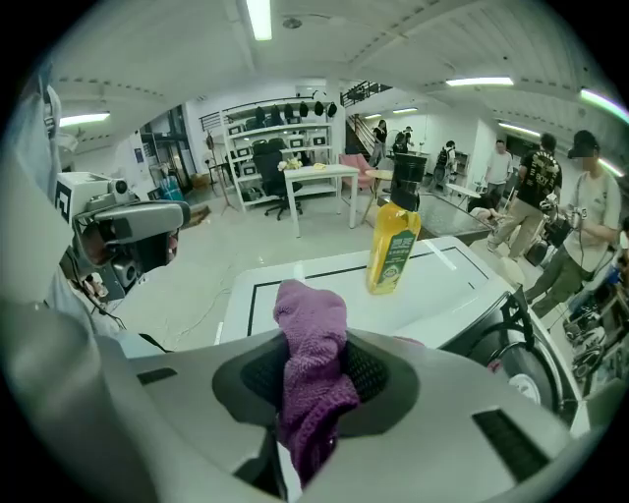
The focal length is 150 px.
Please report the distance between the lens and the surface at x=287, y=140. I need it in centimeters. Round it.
230 cm from the camera.

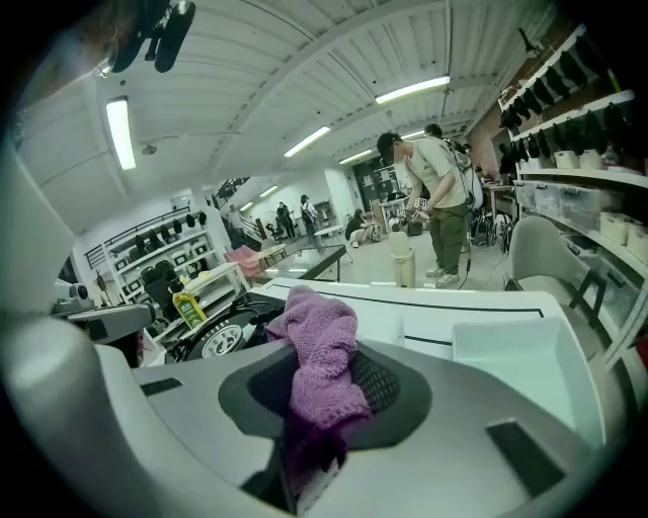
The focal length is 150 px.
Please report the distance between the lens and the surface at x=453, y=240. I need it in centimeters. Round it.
114 cm from the camera.

